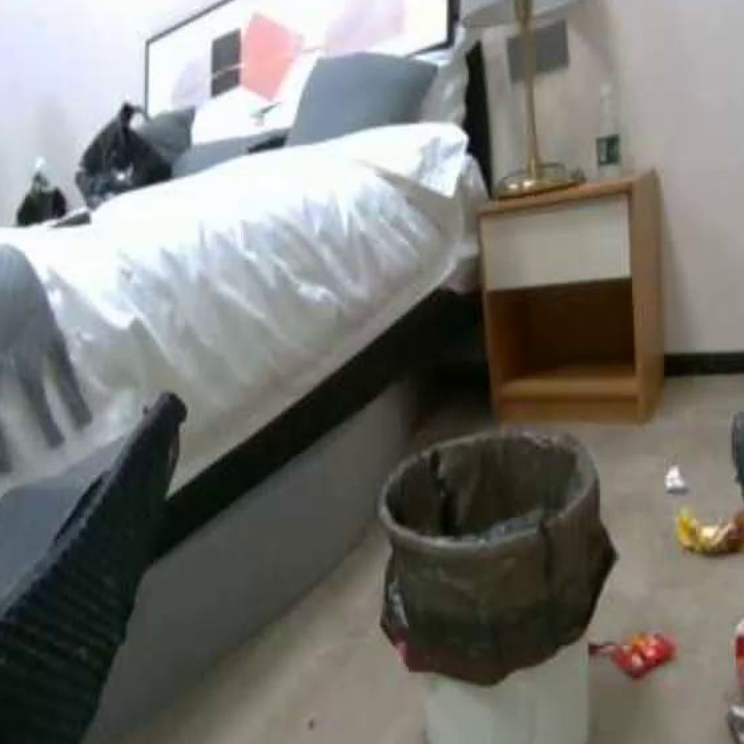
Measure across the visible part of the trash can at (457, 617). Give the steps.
Real size ≈ 24.1 cm
Opposite edges: (382, 619), (592, 614)
Apparent size = √((592 - 382)² + (619 - 614)²) = 210 px
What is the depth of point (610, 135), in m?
1.628
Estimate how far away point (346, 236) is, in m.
1.238
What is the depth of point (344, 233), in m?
1.234
